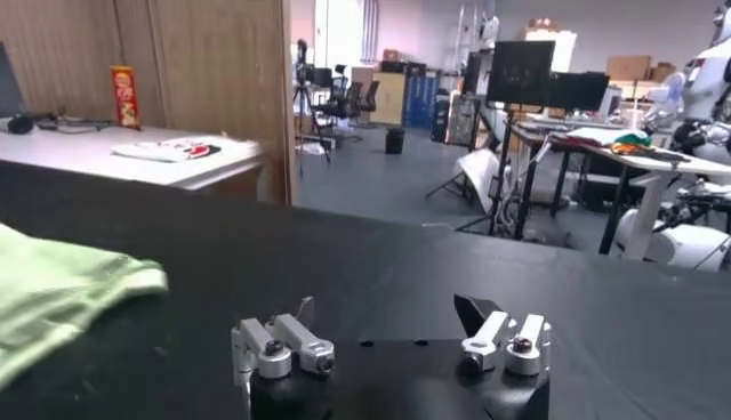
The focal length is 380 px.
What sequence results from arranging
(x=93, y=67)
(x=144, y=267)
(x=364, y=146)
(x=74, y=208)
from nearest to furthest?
1. (x=144, y=267)
2. (x=74, y=208)
3. (x=93, y=67)
4. (x=364, y=146)

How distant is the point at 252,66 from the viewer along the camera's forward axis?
143.3 cm

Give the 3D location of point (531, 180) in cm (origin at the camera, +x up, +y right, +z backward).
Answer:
(19.7, 90.3, -206.8)

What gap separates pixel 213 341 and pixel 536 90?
79.74 inches

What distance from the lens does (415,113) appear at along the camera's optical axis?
686.3 centimetres

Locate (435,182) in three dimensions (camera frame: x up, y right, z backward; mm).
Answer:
(365, 717, -3981)

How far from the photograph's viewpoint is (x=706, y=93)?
6.869 feet

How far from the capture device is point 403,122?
692.7cm

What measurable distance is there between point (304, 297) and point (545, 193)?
354.8 cm

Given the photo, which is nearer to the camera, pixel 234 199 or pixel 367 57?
pixel 234 199

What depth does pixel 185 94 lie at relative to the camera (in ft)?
4.86

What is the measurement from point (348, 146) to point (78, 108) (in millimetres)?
3923

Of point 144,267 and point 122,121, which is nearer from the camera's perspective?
point 144,267

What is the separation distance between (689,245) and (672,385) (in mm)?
2479

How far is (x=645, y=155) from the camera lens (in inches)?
54.79

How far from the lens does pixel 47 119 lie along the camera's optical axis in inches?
53.31

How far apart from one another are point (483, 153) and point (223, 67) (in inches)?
96.81

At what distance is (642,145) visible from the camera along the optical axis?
1.50 m

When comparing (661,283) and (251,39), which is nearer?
(661,283)

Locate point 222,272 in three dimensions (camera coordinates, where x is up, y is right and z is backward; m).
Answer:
(-0.066, -0.174, -0.447)

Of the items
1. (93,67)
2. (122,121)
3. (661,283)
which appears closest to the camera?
(661,283)

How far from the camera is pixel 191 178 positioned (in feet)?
2.91

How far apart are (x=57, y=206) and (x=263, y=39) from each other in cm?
102.7
